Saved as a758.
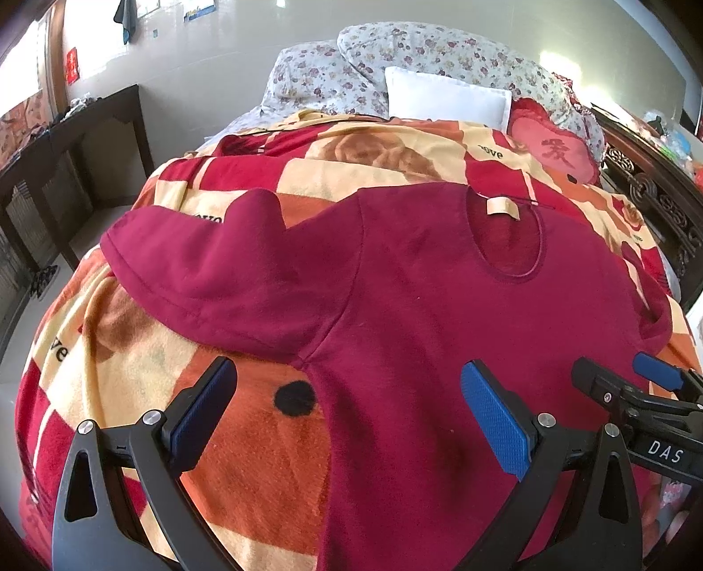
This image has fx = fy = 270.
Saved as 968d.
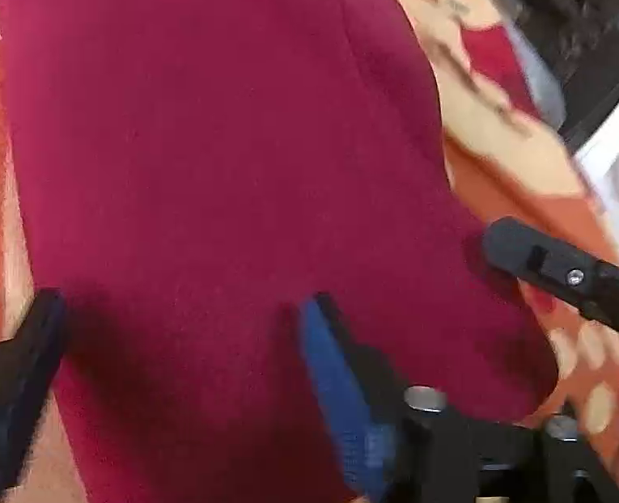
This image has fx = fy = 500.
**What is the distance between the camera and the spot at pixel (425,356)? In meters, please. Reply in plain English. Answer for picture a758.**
The distance from the camera to the spot at pixel (425,356) is 0.193 metres.

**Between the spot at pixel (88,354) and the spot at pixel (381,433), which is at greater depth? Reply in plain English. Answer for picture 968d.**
As for the spot at pixel (88,354) and the spot at pixel (381,433), the farther away is the spot at pixel (88,354).

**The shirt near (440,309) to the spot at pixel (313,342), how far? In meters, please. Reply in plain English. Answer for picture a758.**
The real-world distance between the shirt near (440,309) and the spot at pixel (313,342) is approximately 0.110 metres.

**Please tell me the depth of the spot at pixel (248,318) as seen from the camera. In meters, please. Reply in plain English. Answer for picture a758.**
The estimated depth of the spot at pixel (248,318) from the camera is 0.181 metres.

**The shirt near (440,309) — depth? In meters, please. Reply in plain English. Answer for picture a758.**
The shirt near (440,309) lies at roughly 0.221 metres from the camera.

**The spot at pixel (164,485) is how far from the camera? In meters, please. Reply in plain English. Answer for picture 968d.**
Seen from the camera, the spot at pixel (164,485) lies at a depth of 0.125 metres.

